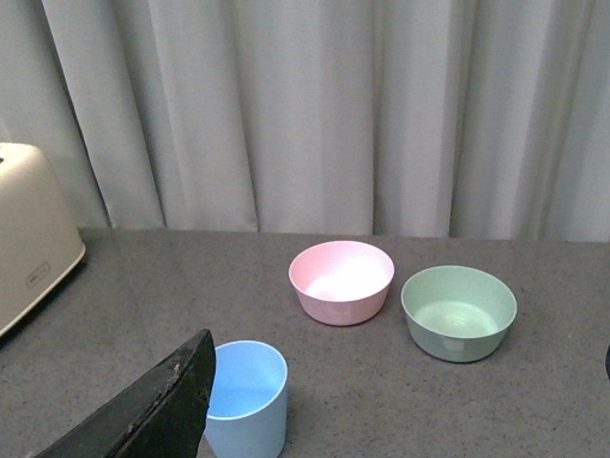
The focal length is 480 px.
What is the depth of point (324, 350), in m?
0.50
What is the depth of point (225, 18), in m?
0.57
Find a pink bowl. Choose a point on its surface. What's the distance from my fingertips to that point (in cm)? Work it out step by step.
Where the fingertips would meet: at (400, 343), depth ≈ 10.0 cm
Pink bowl: at (342, 277), depth ≈ 60.2 cm
Ahead = object depth - fingertip depth = 60.2 - 10.0 = 50.2 cm
Right of the fingertips ≈ -3.4 cm
Down from the fingertips ≈ 3.0 cm
Distance = √(ahead² + right² + down²) = √(50.2² + (-3.4)² + 3.0²) = 50.4 cm
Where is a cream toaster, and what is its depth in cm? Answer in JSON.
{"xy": [30, 245], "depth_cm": 54.0}
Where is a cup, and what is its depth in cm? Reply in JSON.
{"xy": [248, 397], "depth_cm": 41.6}
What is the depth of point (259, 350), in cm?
39.3
